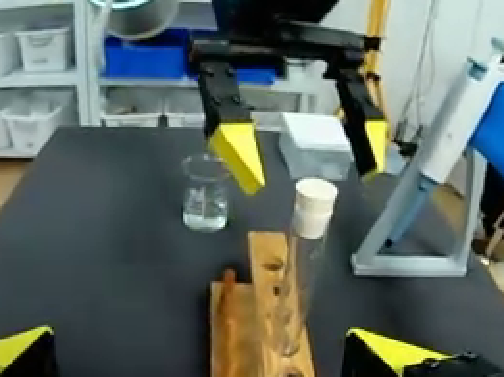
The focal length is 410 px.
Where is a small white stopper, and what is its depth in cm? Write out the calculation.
Pixel: (316, 193)
Edge pixels: (312, 238), (318, 179)
Size in pixels = sqrt((318 - 312)**2 + (238 - 179)**2) = 59 px
Actual size ~ 3.3 cm
Depth = focal length * actual size / size in pixels = 410 * 3.3 / 59 = 22.9 cm
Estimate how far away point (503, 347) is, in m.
0.34
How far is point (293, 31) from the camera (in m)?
0.25
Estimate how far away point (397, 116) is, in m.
2.50
